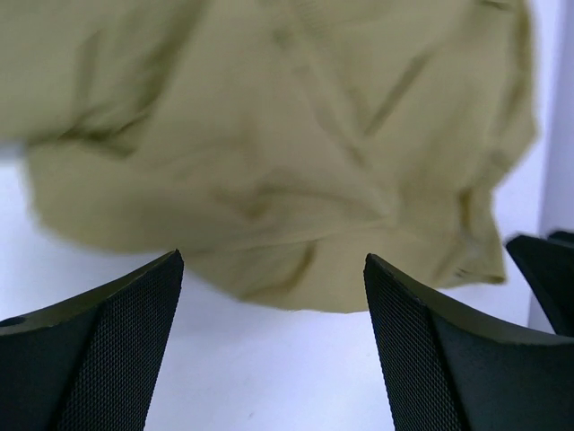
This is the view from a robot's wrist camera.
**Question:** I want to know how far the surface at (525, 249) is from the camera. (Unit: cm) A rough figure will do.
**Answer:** 21 cm

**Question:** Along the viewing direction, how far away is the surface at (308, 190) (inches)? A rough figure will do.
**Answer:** 11 in

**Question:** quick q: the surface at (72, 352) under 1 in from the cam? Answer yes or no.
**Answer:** no

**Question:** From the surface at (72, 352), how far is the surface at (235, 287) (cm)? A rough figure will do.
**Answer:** 21 cm

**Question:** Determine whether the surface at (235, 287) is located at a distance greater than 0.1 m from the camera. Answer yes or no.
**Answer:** yes

